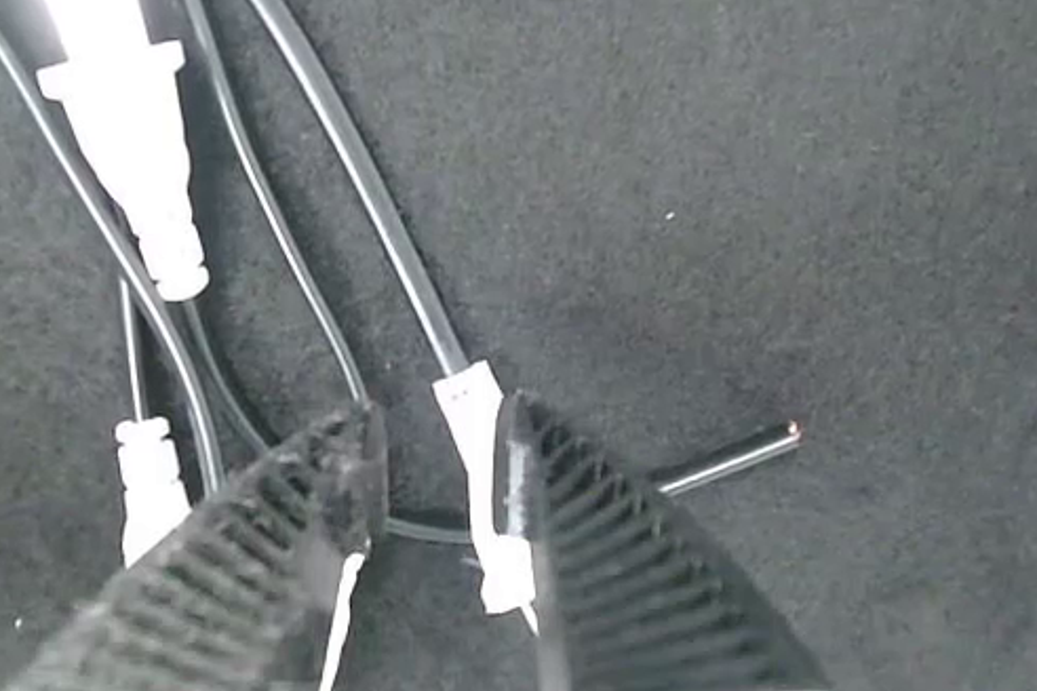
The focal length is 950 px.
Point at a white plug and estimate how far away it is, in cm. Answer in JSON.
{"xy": [116, 91], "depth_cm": 14.3}
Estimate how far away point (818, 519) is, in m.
0.168
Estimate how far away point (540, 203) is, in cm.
15.5
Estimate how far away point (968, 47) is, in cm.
15.2
